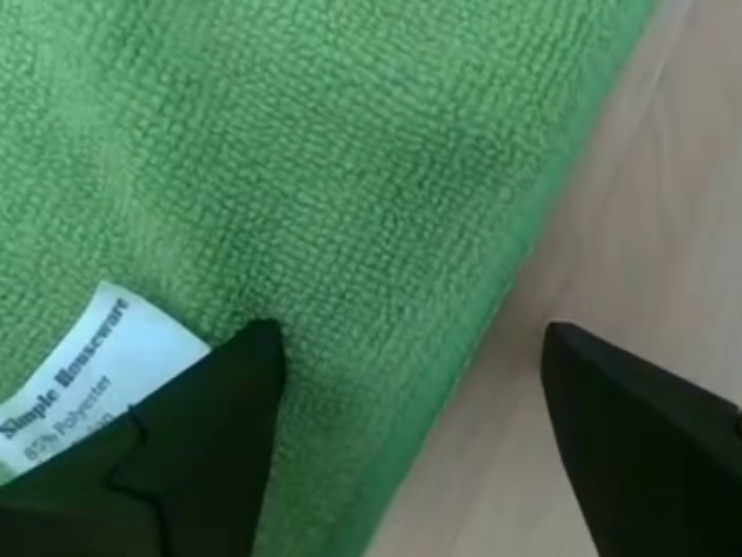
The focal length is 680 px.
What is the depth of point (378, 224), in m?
0.10
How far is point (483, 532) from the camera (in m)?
0.11
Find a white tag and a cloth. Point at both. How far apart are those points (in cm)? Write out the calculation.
White tag: at (127, 349), depth ≈ 10.1 cm
Cloth: at (211, 79), depth ≈ 9.7 cm
Difference across the image ≈ 4.1 cm
Depth difference = 10.1 - 9.7 = 0.4 cm
Total distance = √(difference across the image² + depth difference²) = √(4.1² + 0.4²) = 4.1 cm
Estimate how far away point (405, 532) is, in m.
0.11
